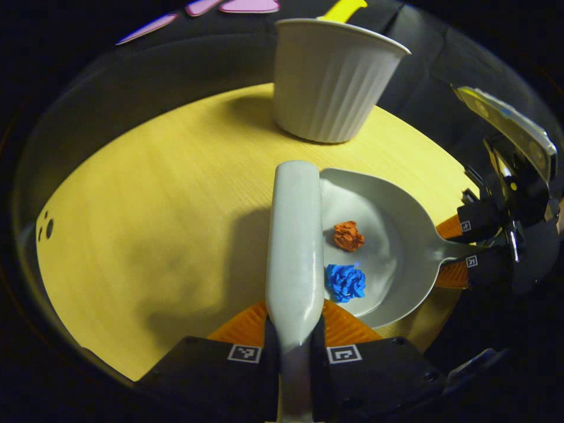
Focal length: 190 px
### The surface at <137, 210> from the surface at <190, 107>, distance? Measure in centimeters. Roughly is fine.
31 cm.

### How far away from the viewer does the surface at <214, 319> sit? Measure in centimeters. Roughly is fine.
16 cm.

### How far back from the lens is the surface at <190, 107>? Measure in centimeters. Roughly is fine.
34 cm.

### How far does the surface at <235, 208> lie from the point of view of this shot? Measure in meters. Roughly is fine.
0.22 m.

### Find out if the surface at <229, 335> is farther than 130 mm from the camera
No.

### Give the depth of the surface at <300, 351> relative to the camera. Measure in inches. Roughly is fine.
3 in.

